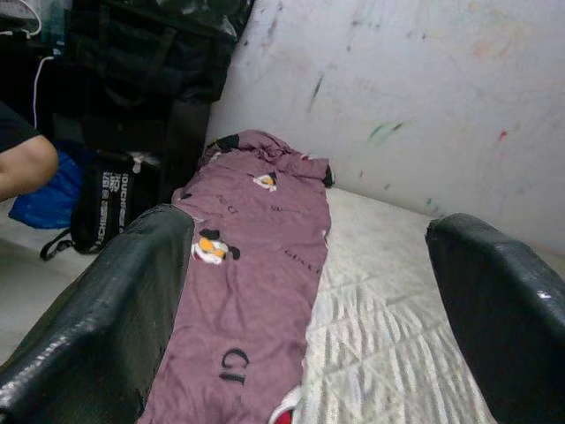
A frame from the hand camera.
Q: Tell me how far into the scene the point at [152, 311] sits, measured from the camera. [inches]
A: 2.9 inches
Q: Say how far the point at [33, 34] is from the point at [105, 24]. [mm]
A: 358 millimeters
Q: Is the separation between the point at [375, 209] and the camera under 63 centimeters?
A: No
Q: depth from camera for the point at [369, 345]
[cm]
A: 67.0 centimeters
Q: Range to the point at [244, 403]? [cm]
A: 46.2 centimeters
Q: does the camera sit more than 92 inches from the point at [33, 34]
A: No
